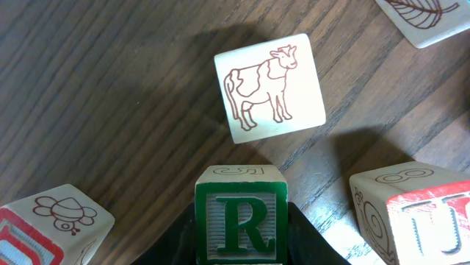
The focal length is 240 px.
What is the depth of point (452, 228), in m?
0.071
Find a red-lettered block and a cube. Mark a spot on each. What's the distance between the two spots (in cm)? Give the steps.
Red-lettered block: pixel (412, 195), depth ≈ 7.2 cm
Cube: pixel (240, 201), depth ≈ 7.8 cm
Difference across the image ≈ 5.3 cm
Depth difference = 7.8 − 7.2 = 0.6 cm
Total distance = √(difference across the image² + depth difference²) = √(5.3² + 0.6²) = 5.3 cm
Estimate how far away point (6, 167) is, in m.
0.115
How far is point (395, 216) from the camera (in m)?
0.073
